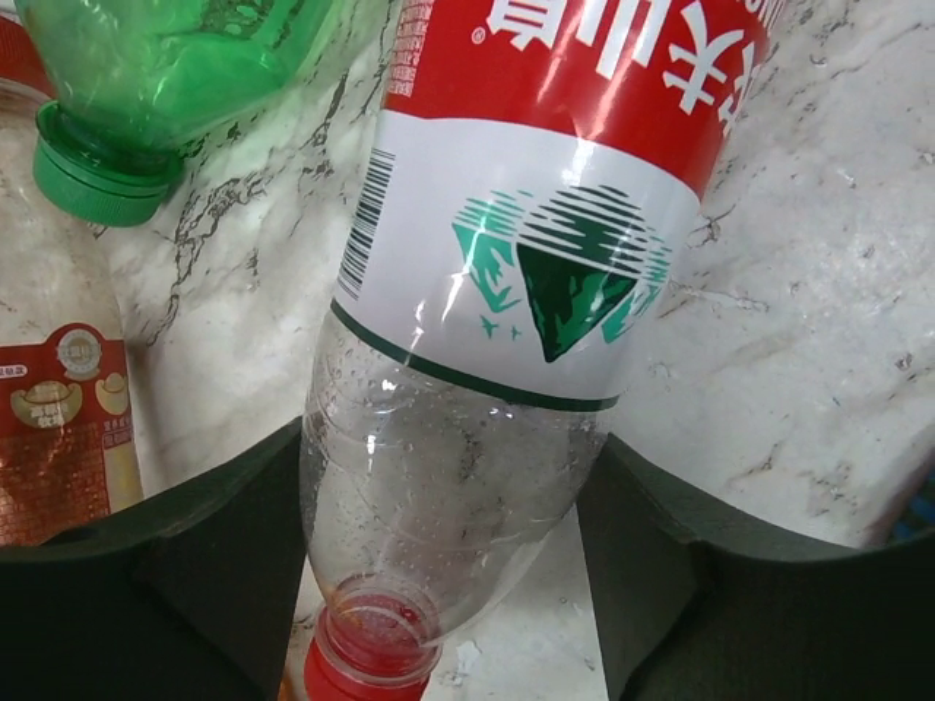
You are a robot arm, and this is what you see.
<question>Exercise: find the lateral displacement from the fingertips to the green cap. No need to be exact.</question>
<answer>To be in line with the green cap, the fingertips should slide 0.09 m left.</answer>
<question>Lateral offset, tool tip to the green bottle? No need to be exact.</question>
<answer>In the left-right direction, the green bottle is displaced from the claw by 0.06 m left.</answer>
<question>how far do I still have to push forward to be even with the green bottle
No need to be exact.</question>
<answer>The along-axis distance from the fingertips to the green bottle works out to 0.04 m.</answer>
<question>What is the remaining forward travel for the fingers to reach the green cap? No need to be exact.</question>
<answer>The approach depth from the fingertips to the green cap is about 0.04 m.</answer>
